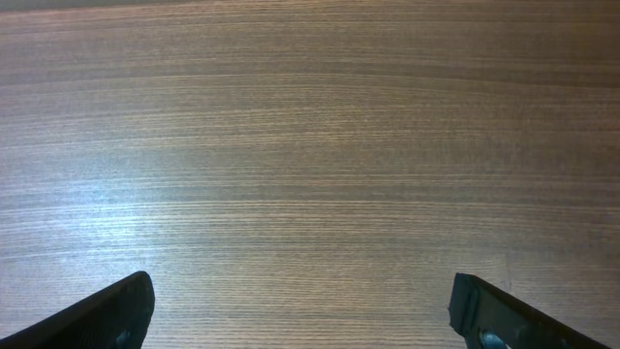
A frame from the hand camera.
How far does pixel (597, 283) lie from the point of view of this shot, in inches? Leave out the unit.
10.2
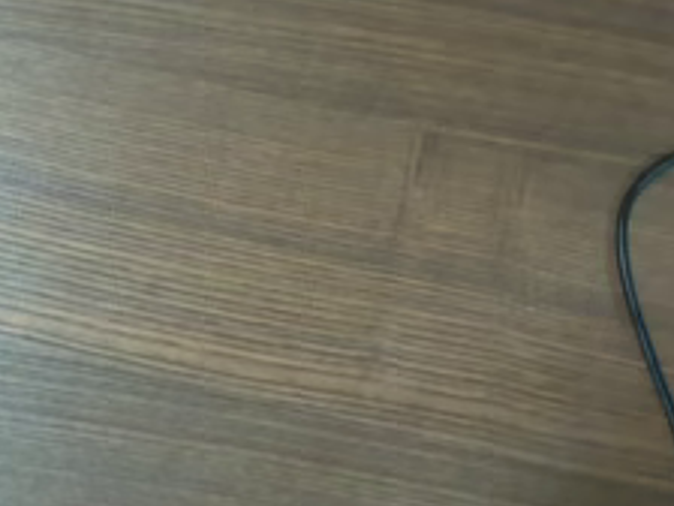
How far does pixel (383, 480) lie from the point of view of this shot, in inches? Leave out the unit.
12.7
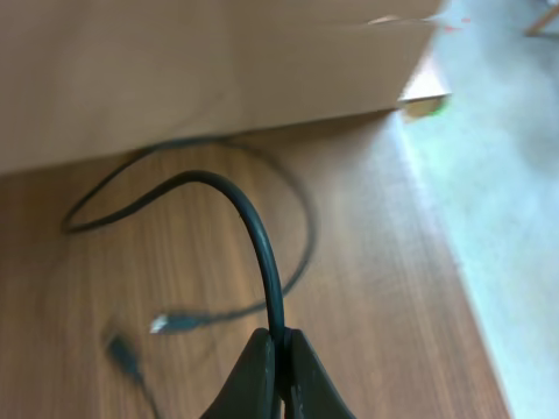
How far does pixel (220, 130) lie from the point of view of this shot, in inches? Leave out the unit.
13.0
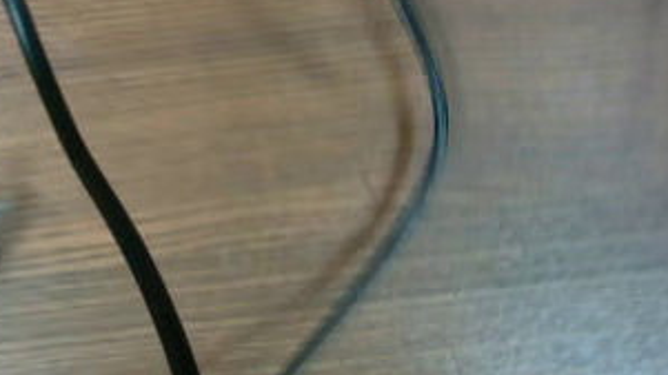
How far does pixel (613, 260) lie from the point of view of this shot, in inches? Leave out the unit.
8.8
